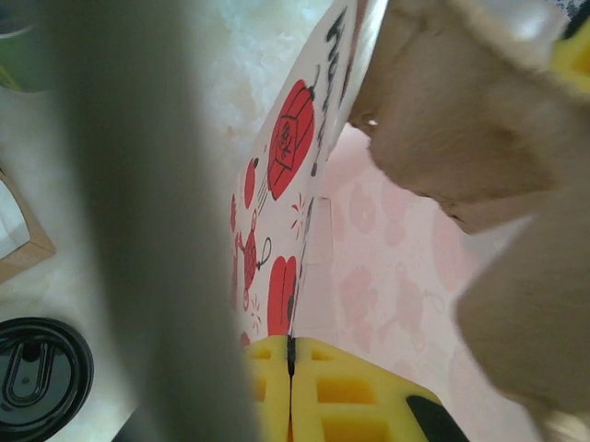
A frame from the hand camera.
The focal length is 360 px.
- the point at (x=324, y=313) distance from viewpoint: 37.0 centimetres
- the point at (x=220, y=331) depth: 33.7 centimetres
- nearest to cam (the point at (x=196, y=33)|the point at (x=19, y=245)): The point at (x=19, y=245)
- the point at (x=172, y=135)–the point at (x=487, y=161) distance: 32.3 centimetres
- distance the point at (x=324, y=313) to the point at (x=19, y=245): 26.8 centimetres
